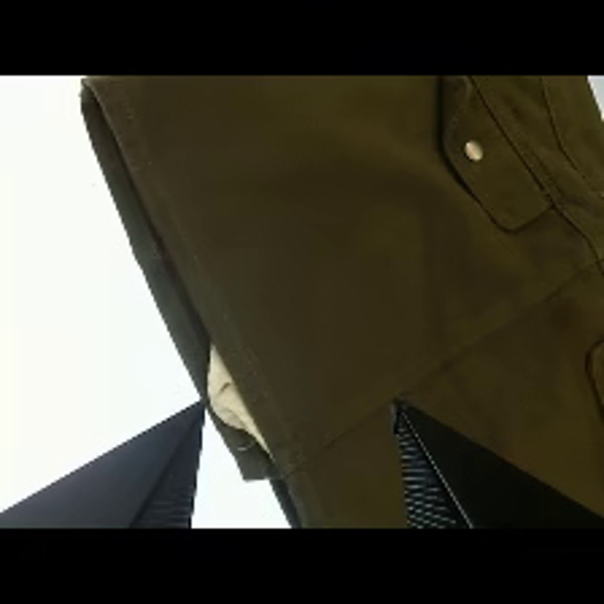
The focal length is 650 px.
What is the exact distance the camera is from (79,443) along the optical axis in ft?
1.131

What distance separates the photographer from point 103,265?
0.368 meters

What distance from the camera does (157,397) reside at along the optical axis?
357 mm

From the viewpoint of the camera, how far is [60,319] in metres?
0.356

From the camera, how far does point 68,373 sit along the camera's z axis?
0.351m

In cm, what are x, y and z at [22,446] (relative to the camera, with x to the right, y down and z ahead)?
(-13.5, 7.0, 33.8)

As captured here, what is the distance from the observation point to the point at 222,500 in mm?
349

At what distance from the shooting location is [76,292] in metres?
0.361

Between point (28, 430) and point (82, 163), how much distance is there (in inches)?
6.08

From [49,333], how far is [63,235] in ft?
0.184

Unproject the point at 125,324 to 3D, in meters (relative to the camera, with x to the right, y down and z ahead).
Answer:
(-0.087, 0.007, 0.363)

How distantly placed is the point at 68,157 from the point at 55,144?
0.011m

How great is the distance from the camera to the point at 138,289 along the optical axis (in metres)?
0.369

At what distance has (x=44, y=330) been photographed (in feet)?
1.159

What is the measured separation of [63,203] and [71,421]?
12.4 cm

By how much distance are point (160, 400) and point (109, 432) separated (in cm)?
3.2

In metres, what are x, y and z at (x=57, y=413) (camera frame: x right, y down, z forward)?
(-0.119, 0.054, 0.346)
